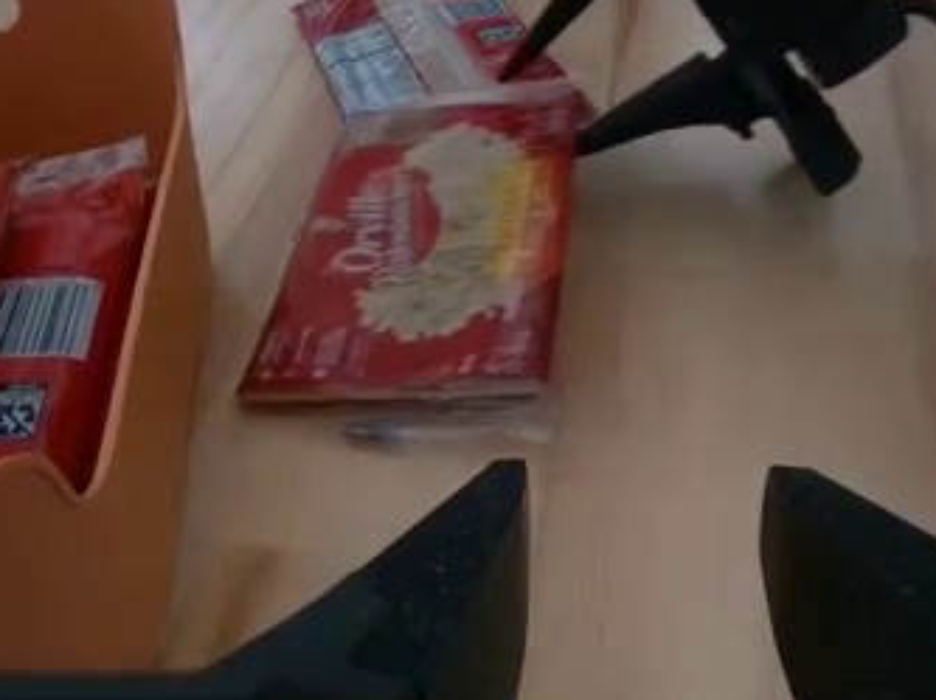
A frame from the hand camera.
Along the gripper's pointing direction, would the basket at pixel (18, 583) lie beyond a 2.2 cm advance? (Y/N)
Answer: Y.
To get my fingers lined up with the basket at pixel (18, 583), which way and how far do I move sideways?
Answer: 116 mm to the left.
